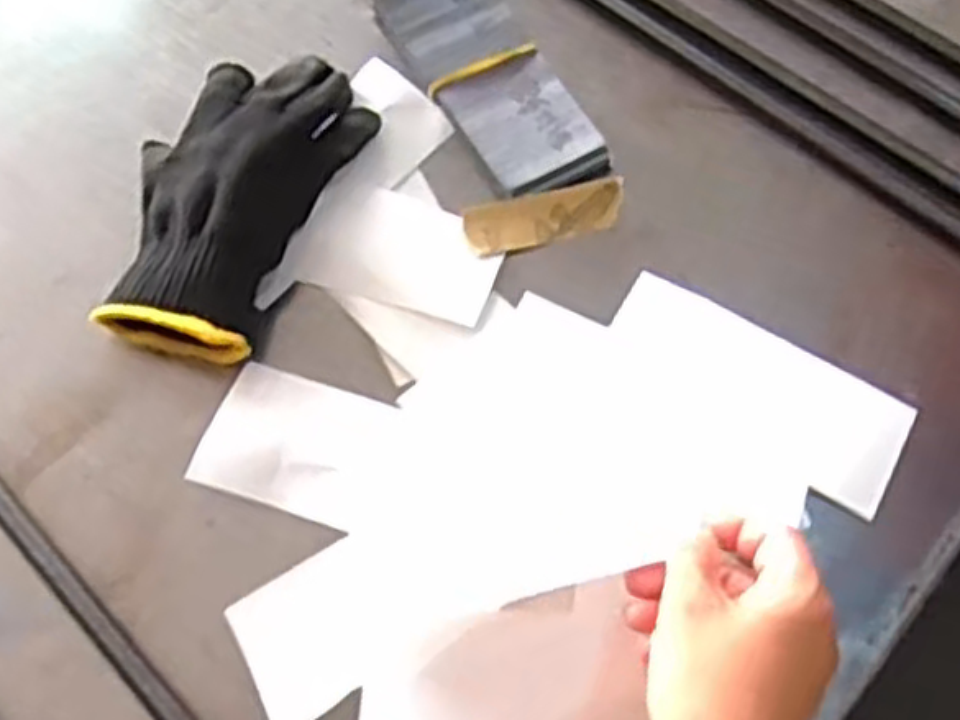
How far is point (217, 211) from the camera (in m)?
0.56
